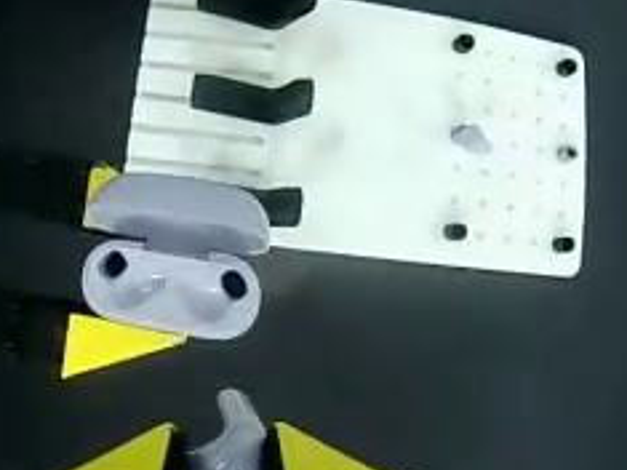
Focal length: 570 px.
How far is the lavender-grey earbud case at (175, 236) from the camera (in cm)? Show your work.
Real size ≈ 4.1 cm
Edge pixels: (164, 328), (183, 177)
Apparent size = √((183 − 164)² + (328 − 177)²) = 152 px
Depth = focal length × real size ÷ apparent size = 570 × 4.1 ÷ 152 = 15.4 cm
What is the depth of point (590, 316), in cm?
33.1
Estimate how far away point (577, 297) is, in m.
0.331
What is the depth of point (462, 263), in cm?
32.5
